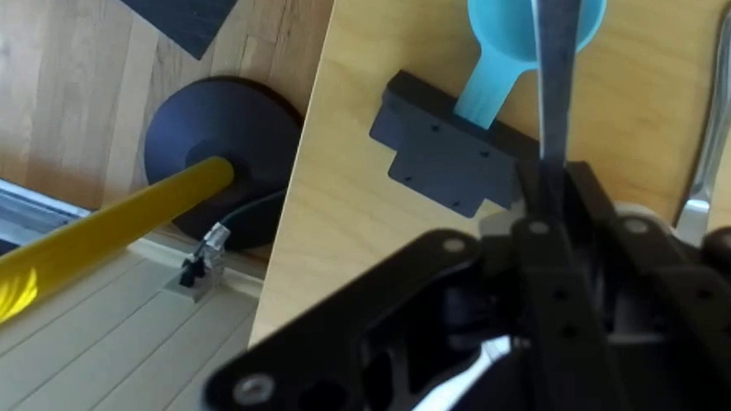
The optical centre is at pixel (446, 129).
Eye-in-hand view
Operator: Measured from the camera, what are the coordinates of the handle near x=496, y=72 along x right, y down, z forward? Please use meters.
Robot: (0.026, -0.032, 0.328)
